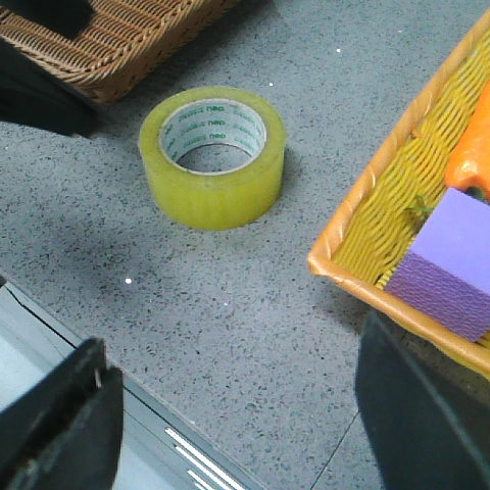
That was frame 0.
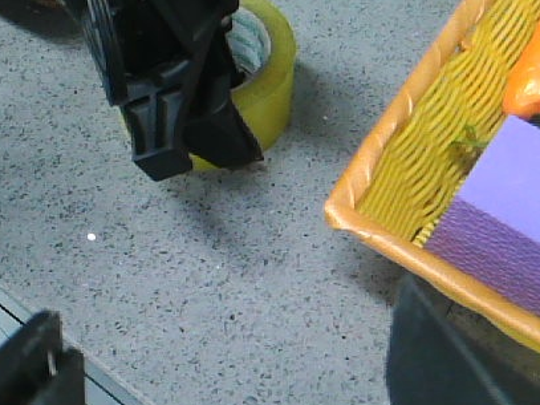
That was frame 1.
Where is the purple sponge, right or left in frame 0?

right

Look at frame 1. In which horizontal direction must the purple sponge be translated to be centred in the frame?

left

